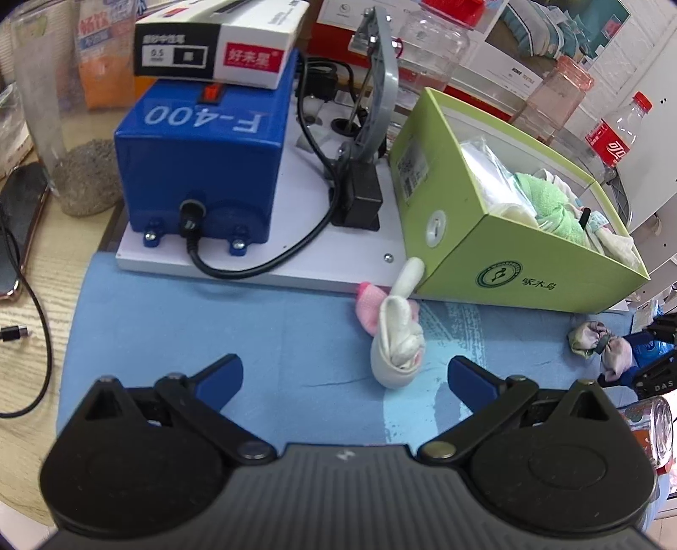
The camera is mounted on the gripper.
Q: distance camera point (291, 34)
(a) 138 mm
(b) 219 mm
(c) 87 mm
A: a
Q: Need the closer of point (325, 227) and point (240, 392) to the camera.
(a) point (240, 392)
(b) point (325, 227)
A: a
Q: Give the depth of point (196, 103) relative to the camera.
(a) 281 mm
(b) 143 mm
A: b
